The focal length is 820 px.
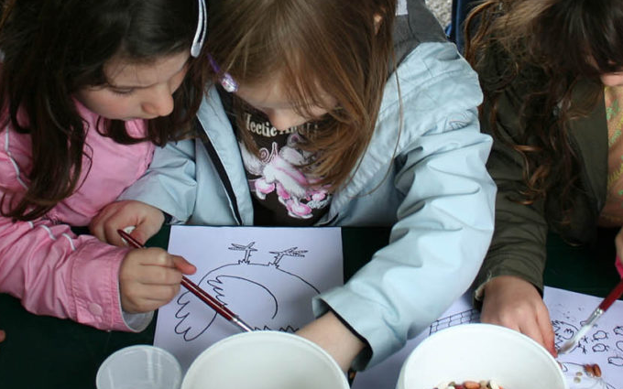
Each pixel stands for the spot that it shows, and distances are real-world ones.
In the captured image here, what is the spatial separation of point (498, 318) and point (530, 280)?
0.07m

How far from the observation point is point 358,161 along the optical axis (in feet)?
3.03

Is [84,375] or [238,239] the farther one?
[238,239]

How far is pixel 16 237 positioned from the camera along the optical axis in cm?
91

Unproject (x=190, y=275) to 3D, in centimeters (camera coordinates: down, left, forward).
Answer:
(9, 13, 91)

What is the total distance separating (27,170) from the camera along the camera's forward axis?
927 millimetres

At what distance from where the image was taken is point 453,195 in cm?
87

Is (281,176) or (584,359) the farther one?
(281,176)

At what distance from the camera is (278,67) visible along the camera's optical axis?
781mm

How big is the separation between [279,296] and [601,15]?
435 millimetres

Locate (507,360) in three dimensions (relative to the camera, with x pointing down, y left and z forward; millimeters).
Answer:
(141, -166, 690)

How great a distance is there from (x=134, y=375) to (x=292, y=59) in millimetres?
325

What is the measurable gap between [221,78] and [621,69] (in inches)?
15.9

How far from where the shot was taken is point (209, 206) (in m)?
1.04

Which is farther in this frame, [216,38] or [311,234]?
[311,234]

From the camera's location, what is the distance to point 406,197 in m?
0.91

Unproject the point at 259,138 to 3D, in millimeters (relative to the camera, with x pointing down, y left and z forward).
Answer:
(-68, 62, 990)

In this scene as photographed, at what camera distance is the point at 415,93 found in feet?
2.93

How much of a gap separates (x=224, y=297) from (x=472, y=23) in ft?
2.56

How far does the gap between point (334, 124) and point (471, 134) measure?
154mm

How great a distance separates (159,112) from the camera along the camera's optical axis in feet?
2.81
